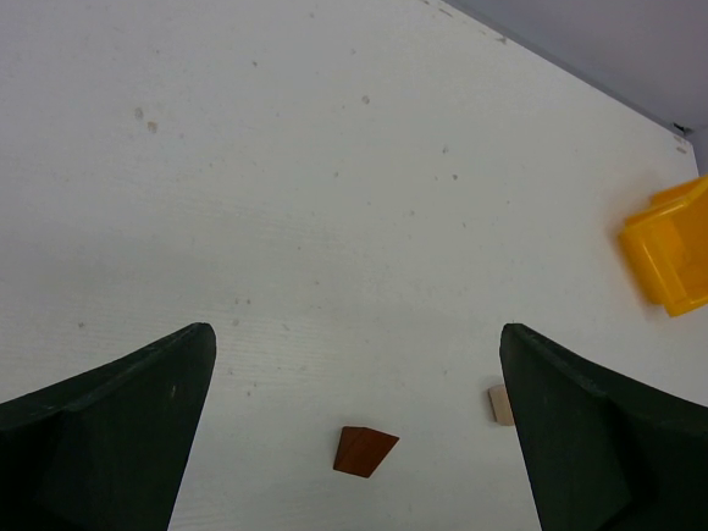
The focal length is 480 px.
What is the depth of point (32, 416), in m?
0.076
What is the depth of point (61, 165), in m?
0.273
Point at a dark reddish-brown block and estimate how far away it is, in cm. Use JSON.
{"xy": [365, 451], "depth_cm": 32.3}
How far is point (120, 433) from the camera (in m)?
0.095
